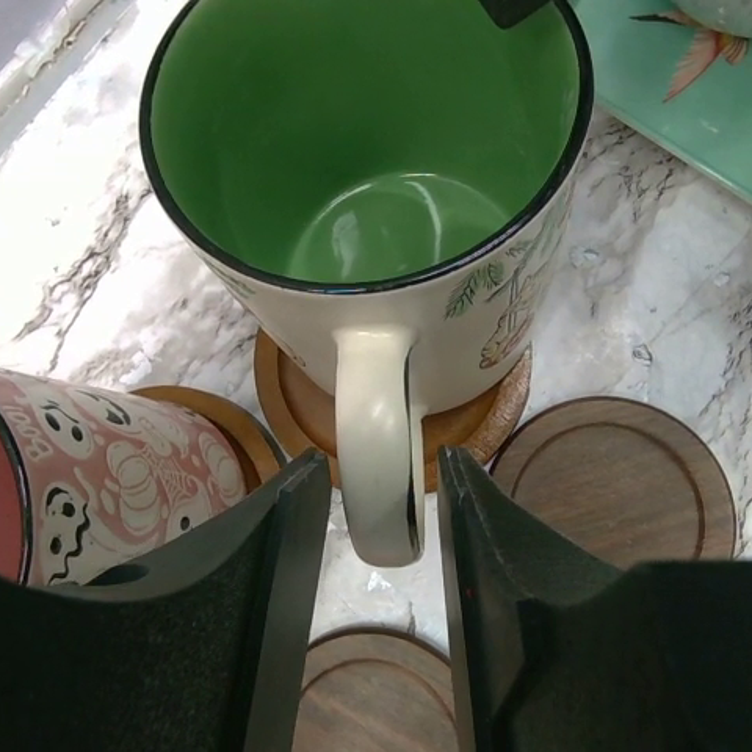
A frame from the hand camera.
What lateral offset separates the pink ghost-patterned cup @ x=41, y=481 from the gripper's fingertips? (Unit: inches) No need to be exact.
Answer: 3 in left
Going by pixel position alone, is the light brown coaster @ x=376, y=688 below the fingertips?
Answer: yes
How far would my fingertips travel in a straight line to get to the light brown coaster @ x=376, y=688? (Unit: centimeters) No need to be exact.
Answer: 12 cm
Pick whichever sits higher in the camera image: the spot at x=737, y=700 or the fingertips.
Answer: the fingertips
